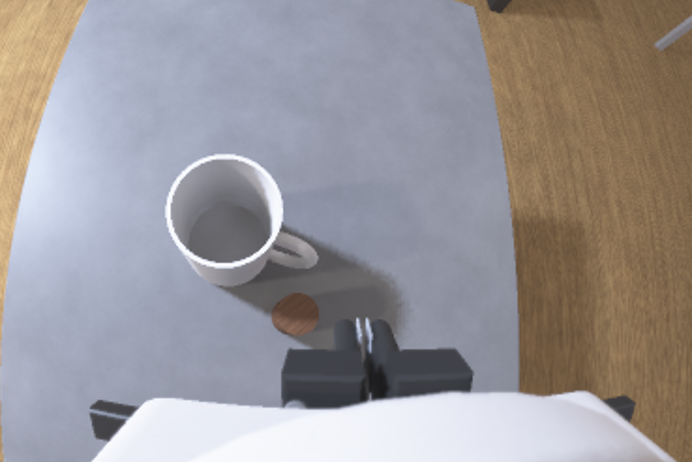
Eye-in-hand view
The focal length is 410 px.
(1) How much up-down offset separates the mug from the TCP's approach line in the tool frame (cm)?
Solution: Up 3.0 cm
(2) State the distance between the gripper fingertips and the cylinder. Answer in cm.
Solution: 18.1 cm
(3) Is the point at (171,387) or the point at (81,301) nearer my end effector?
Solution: The point at (171,387)
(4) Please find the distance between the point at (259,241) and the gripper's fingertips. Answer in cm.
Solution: 25.0 cm
